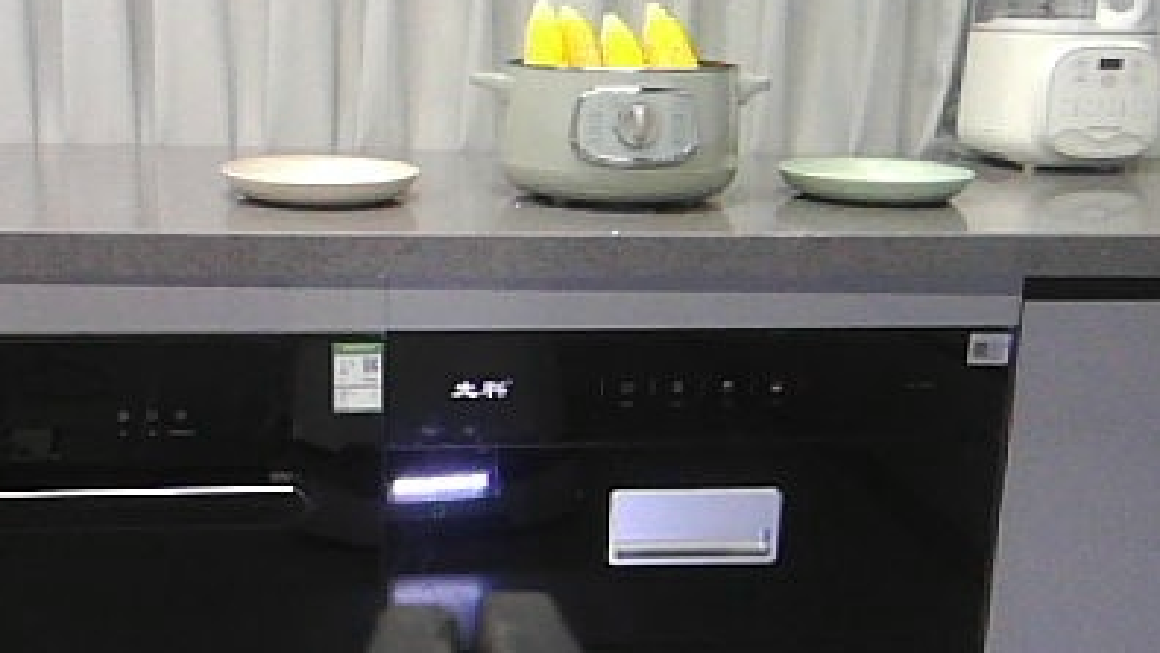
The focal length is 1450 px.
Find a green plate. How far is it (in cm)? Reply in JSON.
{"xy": [874, 180], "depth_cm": 158.2}
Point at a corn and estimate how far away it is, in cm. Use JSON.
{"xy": [610, 42], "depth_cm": 152.6}
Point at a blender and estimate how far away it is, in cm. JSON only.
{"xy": [1056, 19], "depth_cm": 178.9}
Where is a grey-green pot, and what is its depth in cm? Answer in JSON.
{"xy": [625, 133], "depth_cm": 134.4}
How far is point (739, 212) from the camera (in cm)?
139.6
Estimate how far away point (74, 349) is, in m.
1.244
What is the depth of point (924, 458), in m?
1.361
